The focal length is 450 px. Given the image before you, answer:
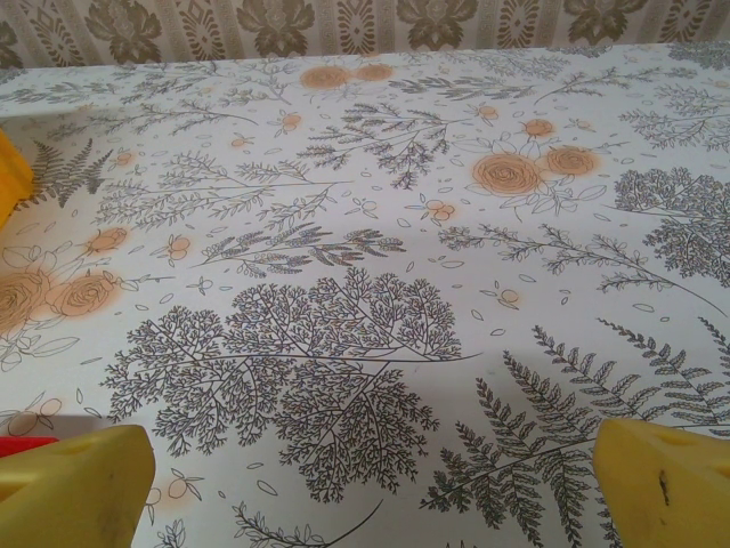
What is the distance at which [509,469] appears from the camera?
6.25 inches

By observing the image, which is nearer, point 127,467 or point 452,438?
point 127,467

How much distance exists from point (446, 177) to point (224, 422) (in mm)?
182

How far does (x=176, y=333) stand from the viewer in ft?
0.677

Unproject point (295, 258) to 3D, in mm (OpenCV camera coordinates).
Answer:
(-38, -8, 233)

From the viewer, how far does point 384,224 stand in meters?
0.245

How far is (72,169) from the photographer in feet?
0.982

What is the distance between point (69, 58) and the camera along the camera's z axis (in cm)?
42.6

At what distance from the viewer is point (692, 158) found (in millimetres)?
266

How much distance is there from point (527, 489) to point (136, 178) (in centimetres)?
28.1

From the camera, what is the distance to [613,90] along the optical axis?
1.055 feet

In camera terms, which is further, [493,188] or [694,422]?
[493,188]

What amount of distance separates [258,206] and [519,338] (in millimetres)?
162

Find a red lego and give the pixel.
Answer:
(23, 445)

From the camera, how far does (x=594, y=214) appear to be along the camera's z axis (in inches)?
9.47

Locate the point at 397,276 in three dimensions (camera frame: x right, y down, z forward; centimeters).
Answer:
(1.4, 0.2, 22.0)

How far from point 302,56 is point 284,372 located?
33.5cm

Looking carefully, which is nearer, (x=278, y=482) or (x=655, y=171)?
(x=278, y=482)
